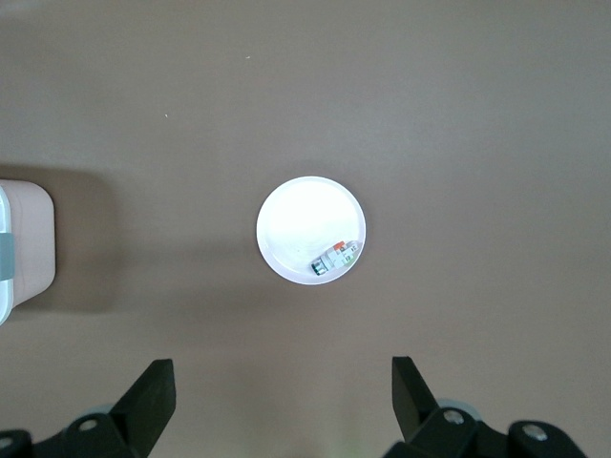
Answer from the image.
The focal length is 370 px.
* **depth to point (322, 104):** 0.614m
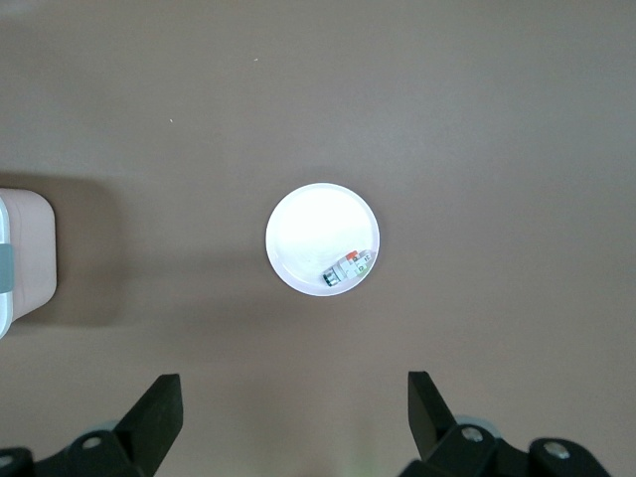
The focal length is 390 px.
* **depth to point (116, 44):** 0.604m
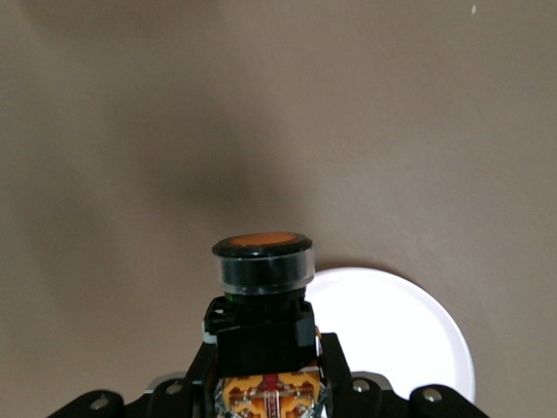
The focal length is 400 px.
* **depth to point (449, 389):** 0.109m
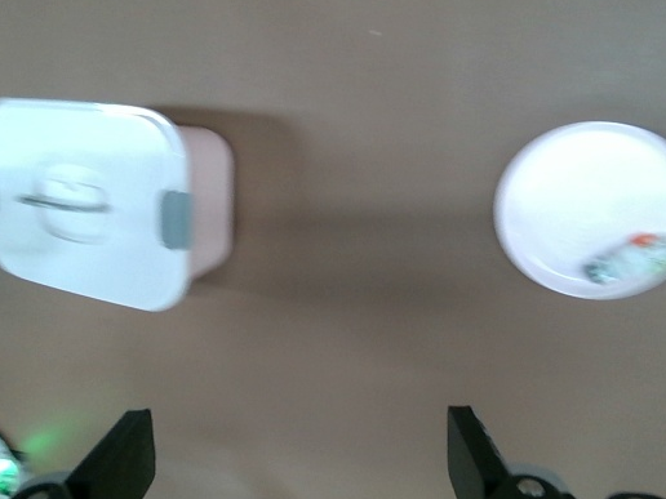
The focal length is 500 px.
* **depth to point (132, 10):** 0.698m
